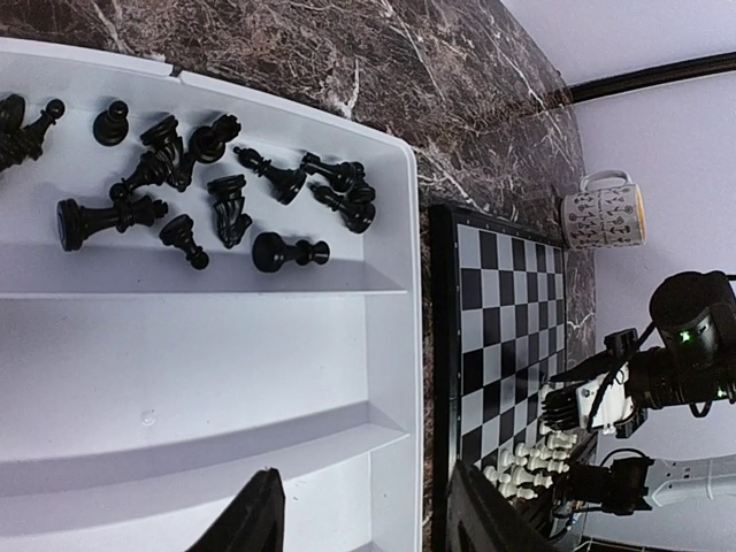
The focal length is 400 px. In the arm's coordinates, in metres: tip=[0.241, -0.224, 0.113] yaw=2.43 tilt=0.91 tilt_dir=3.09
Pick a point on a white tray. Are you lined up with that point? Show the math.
White tray: at (159, 380)
Going straight down, the gripper lands at: (210, 414)
Offset right in the image ≈ -0.023 m
Offset up in the image ≈ 0.018 m
Image right, in the arm's axes = (cos(yaw), sin(yaw)) = (cos(2.43), sin(2.43)) = (-0.757, 0.653)
Image up, in the arm's axes = (-sin(yaw), cos(yaw)) = (-0.653, -0.757)
Move = offset right × image right + offset up × image up = -0.023 × (-0.757, 0.653) + 0.018 × (-0.653, -0.757) = (0.006, -0.029) m
Goal = tip + move = (0.241, -0.224) + (0.006, -0.029) = (0.247, -0.253) m
Length of the move = √(0.006² + (-0.029)²) = 0.030 m
Lined up (within 0.02 m)? 0.030 ≥ 0.02, so no
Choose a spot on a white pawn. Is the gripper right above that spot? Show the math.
White pawn: at (527, 493)
Going straight down, the gripper lands at: (210, 414)
Offset right in the image ≈ 0.265 m
Offset up in the image ≈ -0.128 m
Image right, in the arm's axes = (cos(yaw), sin(yaw)) = (cos(2.43), sin(2.43)) = (-0.757, 0.653)
Image up, in the arm's axes = (-sin(yaw), cos(yaw)) = (-0.653, -0.757)
Move = offset right × image right + offset up × image up = 0.265 × (-0.757, 0.653) + (-0.128) × (-0.653, -0.757) = (-0.117, 0.270) m
Goal = tip + move = (0.241, -0.224) + (-0.117, 0.270) = (0.124, 0.046) m
Length of the move = √((-0.117)² + 0.270²) = 0.294 m
Lined up (within 0.02 m)? 0.294 ≥ 0.02, so no
